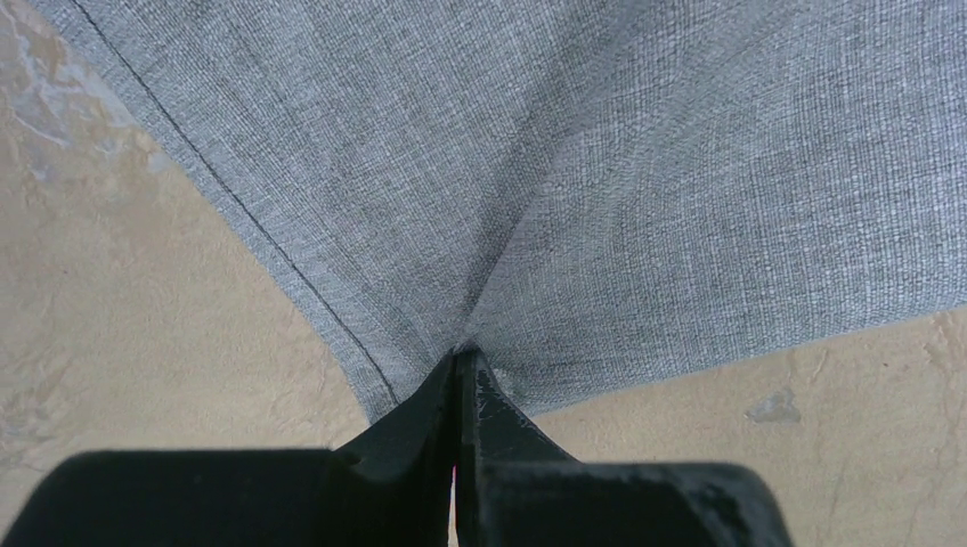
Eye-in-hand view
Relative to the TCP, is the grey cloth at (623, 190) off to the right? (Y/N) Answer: Y.
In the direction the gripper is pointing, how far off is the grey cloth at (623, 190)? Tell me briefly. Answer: 16 mm from the fingertips.
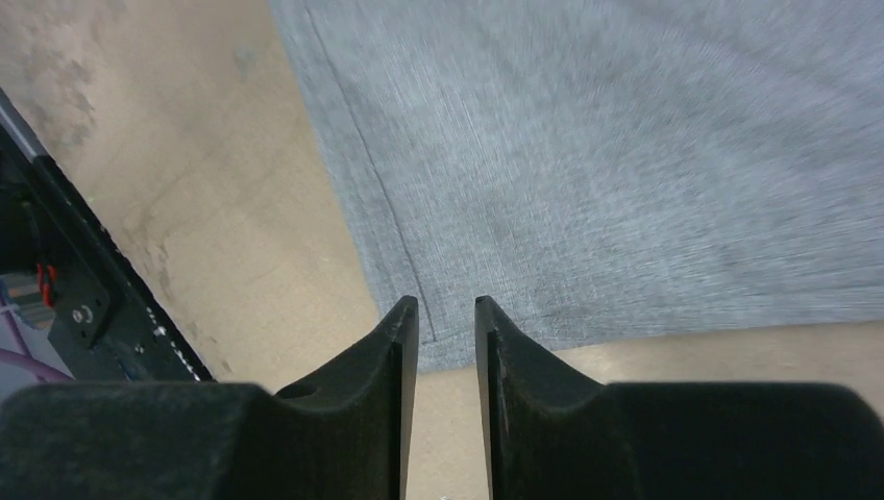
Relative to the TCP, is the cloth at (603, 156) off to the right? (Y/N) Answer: Y.
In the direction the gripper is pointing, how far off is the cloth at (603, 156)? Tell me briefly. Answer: 52 mm from the fingertips.
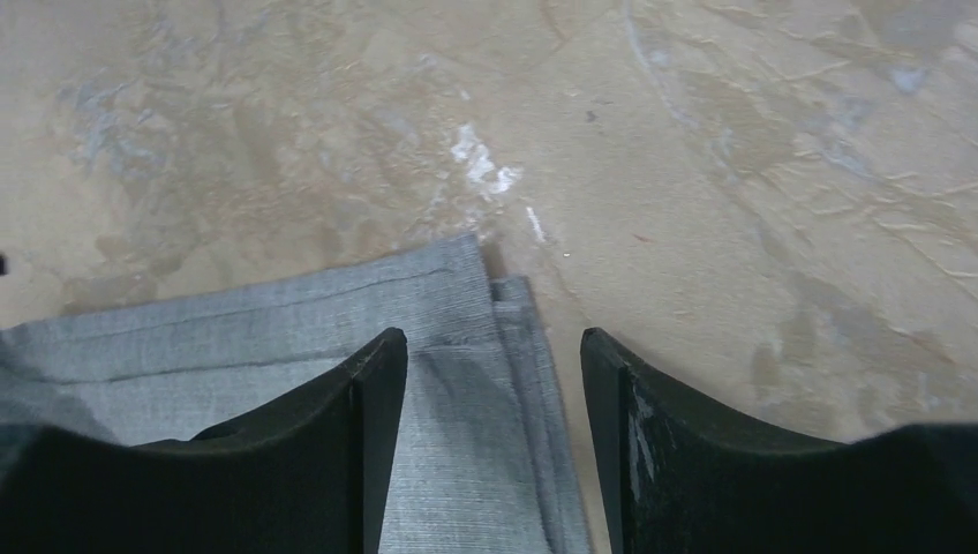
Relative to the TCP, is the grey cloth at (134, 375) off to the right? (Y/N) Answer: N.
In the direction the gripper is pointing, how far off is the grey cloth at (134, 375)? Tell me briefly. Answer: 19 mm from the fingertips.
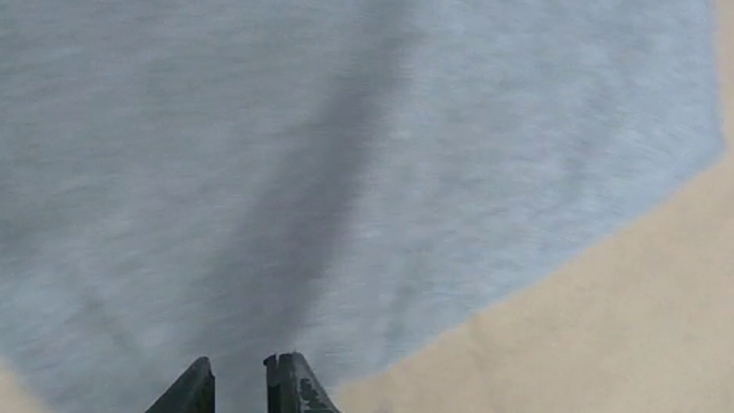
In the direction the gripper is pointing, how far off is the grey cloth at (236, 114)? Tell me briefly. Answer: 84 mm from the fingertips.
